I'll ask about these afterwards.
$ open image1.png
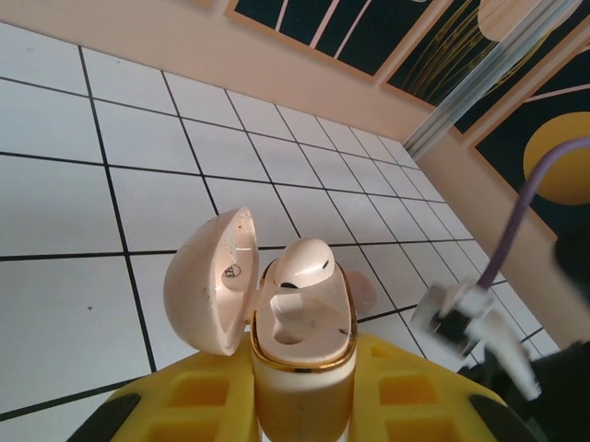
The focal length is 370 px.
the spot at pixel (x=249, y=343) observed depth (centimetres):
8.0
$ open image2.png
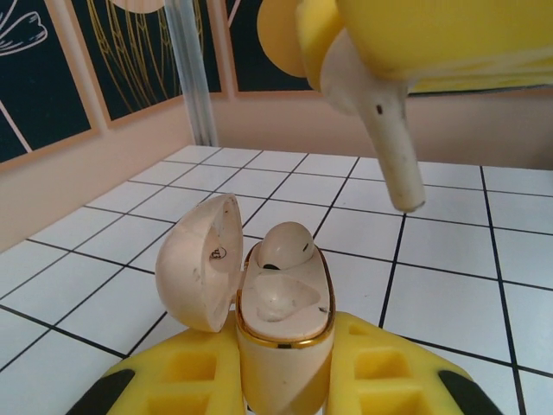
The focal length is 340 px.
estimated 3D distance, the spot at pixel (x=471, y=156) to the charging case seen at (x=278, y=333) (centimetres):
66.5
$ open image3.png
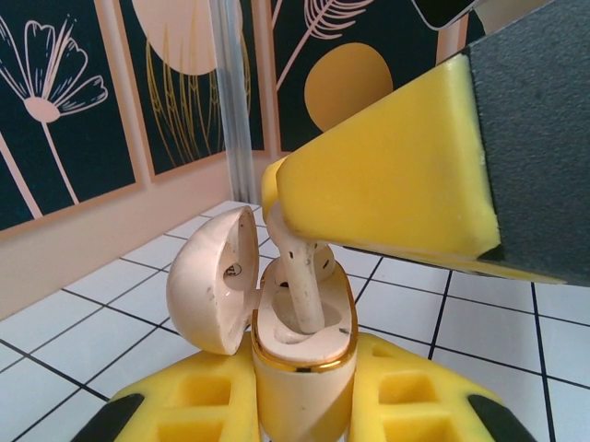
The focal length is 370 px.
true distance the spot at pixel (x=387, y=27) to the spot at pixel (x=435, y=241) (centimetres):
66.6
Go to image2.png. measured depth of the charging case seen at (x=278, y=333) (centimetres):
6.7
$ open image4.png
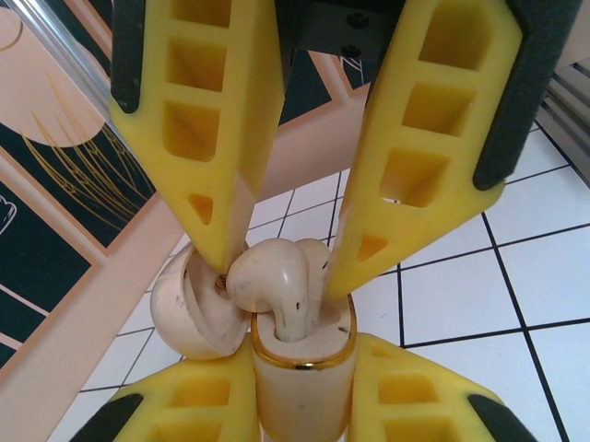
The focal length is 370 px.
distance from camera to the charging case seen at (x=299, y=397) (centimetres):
6.7
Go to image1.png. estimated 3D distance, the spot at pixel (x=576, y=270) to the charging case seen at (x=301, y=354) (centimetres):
17.3
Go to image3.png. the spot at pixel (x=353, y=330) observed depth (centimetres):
7.3
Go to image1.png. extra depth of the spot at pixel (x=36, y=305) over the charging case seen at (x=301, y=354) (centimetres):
16.5
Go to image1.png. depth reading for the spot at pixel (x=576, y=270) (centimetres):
17.5
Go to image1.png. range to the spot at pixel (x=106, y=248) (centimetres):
28.6
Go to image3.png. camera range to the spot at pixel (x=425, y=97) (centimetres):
6.0
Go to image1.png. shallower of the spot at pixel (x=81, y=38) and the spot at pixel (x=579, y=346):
spot at pixel (x=579, y=346)
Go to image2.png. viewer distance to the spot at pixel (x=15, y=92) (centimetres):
46.0
